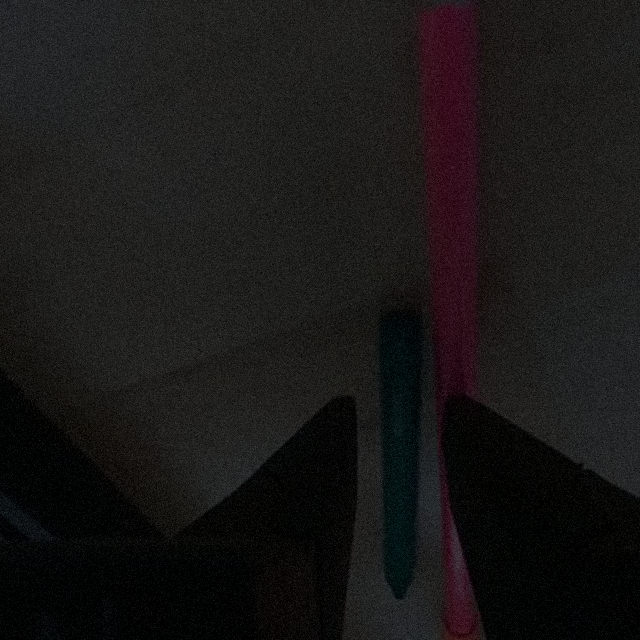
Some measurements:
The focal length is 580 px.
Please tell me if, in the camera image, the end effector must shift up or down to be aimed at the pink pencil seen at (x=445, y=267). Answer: up
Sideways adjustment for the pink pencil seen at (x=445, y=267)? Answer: right: 0.3 inches
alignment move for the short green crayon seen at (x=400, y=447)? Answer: right: 0.1 inches and down: 0.4 inches
